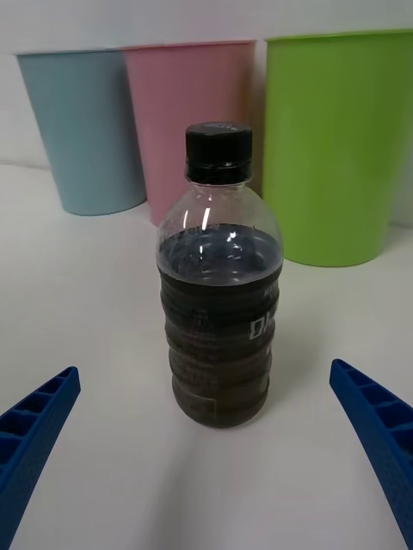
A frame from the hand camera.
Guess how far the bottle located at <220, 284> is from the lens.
About 6.3 in from the camera.
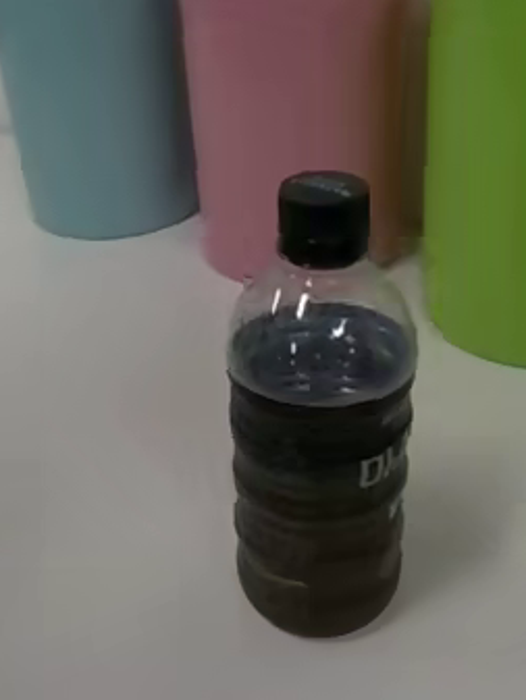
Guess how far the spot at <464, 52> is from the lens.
About 16.5 in from the camera.
